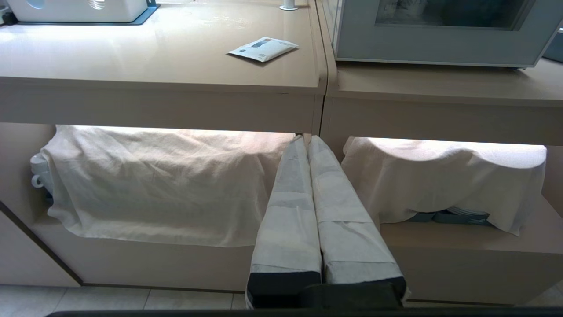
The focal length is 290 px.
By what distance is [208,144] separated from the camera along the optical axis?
2.751ft

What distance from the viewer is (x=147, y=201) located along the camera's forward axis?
84.7cm

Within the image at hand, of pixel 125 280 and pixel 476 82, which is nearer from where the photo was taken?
pixel 476 82

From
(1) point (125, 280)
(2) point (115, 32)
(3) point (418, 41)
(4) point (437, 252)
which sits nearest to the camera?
(3) point (418, 41)

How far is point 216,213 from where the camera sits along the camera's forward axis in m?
0.839

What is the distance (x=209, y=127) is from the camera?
1.846 feet

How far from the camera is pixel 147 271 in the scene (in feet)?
3.324

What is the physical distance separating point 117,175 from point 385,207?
0.784 meters

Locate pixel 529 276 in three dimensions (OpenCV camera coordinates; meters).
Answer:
(0.805, 0.366, 0.927)

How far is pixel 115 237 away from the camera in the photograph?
841 mm

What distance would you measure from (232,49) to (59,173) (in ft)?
2.102

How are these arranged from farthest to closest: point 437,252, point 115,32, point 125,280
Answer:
point 125,280 > point 437,252 > point 115,32

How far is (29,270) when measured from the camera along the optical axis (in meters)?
1.014

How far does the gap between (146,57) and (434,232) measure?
2.960 feet

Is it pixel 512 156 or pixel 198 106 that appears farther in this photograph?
pixel 512 156

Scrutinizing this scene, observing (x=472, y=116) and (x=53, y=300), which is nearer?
(x=472, y=116)

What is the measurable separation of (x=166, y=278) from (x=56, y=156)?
54.8 cm

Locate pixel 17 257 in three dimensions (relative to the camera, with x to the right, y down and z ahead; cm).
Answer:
(-87.9, 31.1, 95.3)

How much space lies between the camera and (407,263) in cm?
89.9

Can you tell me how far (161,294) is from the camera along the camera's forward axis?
1106 millimetres

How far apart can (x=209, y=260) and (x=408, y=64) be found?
2.584 feet

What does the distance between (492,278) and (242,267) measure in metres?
0.829

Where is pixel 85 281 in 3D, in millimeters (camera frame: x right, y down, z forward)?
(-750, 451, 1092)
